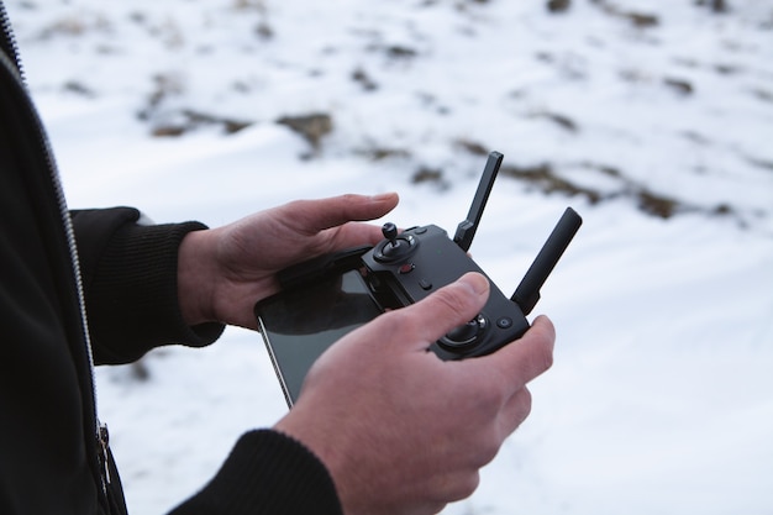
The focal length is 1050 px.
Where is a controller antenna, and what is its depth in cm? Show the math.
Pixel: (546, 261)
Edges: (519, 306), (576, 211)
Apparent size = √((576 − 519)² + (306 − 211)²) = 111 px
Real size ≈ 7.0 cm
Depth = focal length × real size / apparent size = 1050 × 7.0 / 111 = 66.2 cm
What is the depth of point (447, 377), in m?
0.575
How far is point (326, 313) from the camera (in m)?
0.714
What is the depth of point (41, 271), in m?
0.566
